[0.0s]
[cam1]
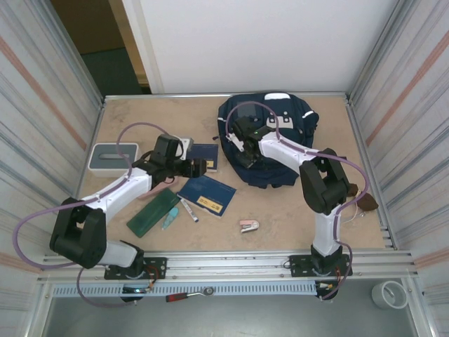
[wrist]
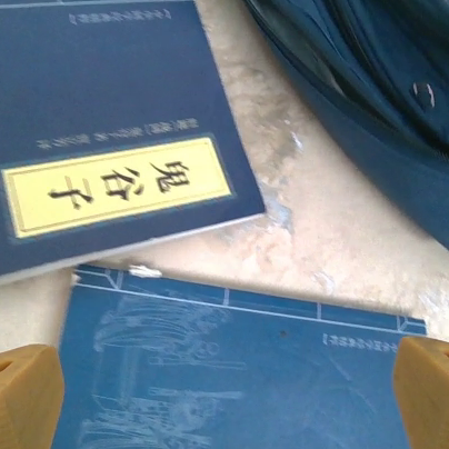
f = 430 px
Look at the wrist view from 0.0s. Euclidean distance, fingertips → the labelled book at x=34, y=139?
129 millimetres

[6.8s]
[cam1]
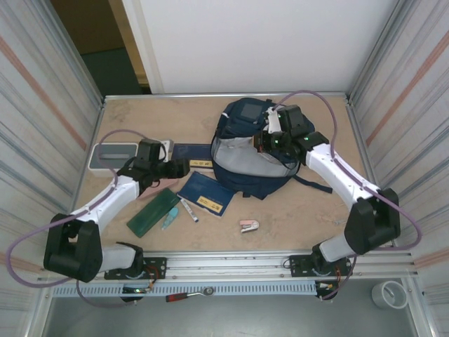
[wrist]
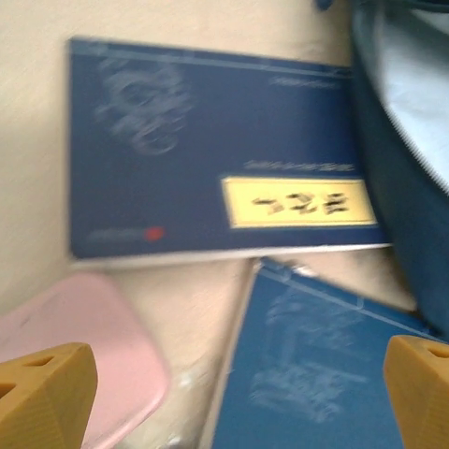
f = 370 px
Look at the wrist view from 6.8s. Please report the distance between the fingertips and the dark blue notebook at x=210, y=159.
125 millimetres

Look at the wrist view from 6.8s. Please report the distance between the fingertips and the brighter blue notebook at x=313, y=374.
117 millimetres

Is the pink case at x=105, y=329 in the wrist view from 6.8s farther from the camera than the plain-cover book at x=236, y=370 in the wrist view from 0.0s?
No

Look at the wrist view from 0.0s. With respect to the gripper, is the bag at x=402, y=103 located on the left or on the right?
Right

